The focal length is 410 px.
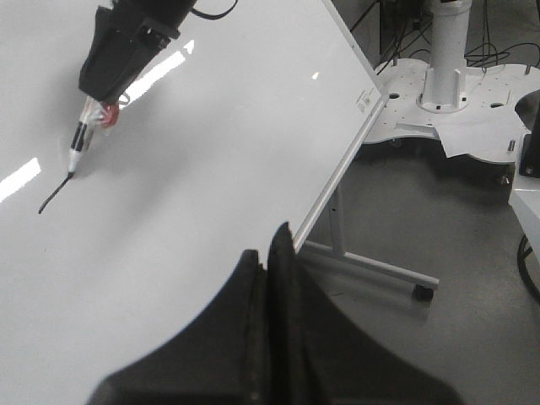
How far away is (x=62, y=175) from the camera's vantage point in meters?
0.39

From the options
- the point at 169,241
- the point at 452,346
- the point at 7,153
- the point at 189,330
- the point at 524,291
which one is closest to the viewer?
the point at 189,330

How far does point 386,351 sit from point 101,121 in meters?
0.37

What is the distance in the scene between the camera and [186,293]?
0.44 m

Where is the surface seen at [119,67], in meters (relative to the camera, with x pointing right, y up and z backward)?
(-0.128, 0.098, -0.351)

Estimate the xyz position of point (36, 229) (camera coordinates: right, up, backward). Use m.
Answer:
(-0.207, -0.041, -0.368)

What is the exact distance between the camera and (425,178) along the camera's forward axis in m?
1.74

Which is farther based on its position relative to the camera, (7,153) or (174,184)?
(174,184)

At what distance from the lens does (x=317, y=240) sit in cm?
146.1

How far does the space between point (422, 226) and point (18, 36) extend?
1.43 metres

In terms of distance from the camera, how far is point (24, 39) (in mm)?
391

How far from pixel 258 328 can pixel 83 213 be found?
359mm

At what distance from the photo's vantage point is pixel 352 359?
67mm

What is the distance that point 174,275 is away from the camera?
43.8 cm

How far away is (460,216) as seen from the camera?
5.093ft

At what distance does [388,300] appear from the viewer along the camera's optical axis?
4.349 feet

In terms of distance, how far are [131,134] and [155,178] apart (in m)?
0.05

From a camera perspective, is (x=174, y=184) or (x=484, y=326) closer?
(x=174, y=184)

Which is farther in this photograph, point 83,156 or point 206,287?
point 206,287

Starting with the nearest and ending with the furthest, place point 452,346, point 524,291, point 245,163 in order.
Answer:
1. point 245,163
2. point 452,346
3. point 524,291

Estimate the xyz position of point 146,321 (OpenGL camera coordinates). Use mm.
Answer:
(-123, -135, -411)

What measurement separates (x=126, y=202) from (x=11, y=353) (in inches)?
6.27

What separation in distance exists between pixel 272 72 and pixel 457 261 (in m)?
1.12
